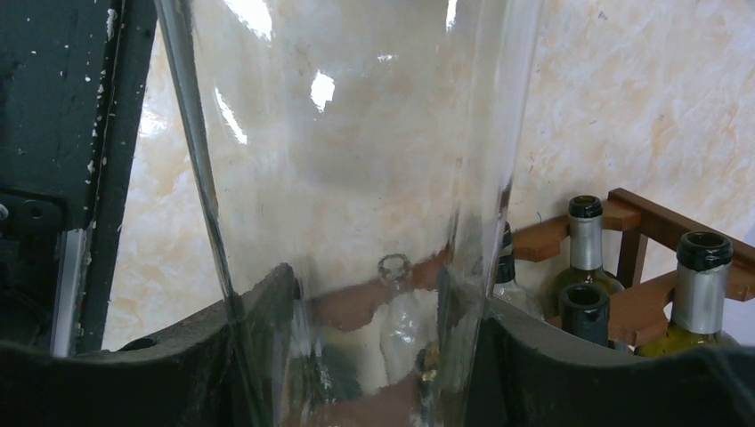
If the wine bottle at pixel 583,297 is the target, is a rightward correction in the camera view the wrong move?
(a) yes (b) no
(b) no
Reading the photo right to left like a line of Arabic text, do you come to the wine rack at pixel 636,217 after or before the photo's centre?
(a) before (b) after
(a) before
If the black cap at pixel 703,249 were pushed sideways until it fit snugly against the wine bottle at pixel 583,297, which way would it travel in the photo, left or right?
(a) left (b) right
(a) left
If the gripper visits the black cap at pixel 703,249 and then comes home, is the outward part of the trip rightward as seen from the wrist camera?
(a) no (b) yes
(b) yes
